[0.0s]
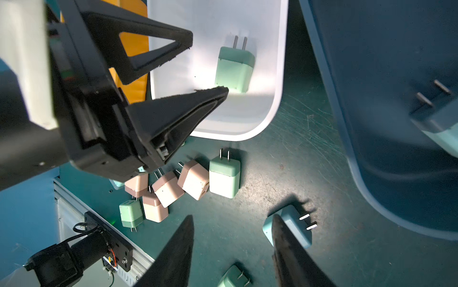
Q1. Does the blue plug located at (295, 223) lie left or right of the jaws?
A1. Right

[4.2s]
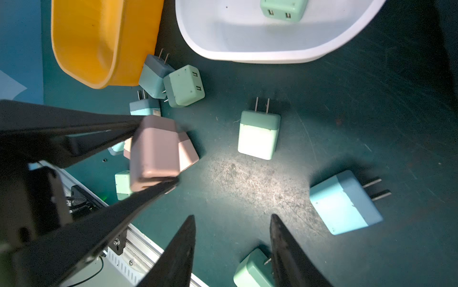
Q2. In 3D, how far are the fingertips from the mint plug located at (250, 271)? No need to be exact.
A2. ~6 in

